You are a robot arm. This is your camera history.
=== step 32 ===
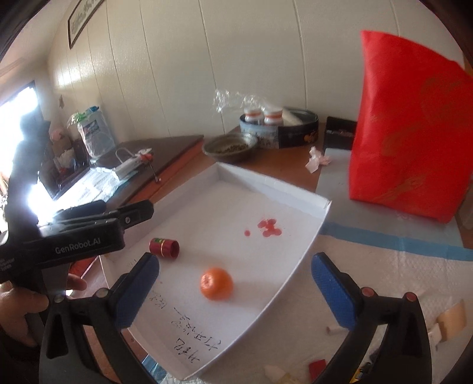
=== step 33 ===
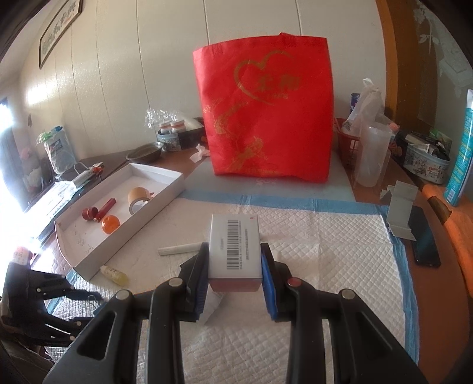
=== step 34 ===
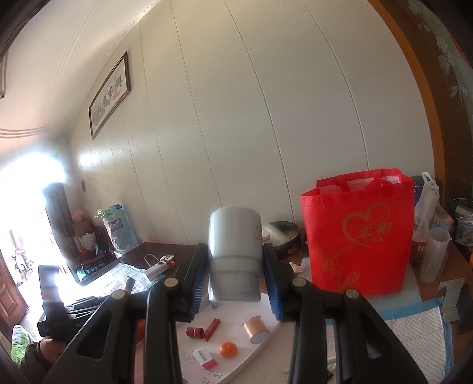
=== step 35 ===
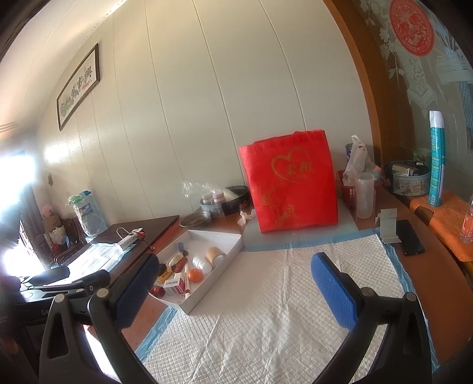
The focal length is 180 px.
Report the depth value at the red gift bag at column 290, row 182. 50.6 cm.
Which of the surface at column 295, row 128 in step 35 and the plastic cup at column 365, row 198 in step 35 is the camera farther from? The surface at column 295, row 128 in step 35.
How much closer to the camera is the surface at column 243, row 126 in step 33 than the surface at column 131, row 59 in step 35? 55.6 cm.
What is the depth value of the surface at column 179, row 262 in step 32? 25.5 cm.
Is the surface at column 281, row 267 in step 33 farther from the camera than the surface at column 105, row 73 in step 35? Nope.
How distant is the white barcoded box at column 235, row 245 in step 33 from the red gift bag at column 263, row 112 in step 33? 27.1 cm.
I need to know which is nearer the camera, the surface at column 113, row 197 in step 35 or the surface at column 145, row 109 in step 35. The surface at column 145, row 109 in step 35.
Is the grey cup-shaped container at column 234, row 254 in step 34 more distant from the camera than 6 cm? Yep.
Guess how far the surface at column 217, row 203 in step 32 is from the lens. 34.8 cm.
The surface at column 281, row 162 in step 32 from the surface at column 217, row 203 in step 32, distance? 19.8 cm.
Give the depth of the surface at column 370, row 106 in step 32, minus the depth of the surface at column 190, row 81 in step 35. -70.4 cm.
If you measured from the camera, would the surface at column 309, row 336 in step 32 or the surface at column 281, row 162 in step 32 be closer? The surface at column 309, row 336 in step 32.
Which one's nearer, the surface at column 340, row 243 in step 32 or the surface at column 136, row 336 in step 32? The surface at column 136, row 336 in step 32.
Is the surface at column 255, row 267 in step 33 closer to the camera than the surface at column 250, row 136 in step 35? Yep.
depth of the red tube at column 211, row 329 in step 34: 39.1 cm.
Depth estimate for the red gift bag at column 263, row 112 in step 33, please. 30.1 cm.
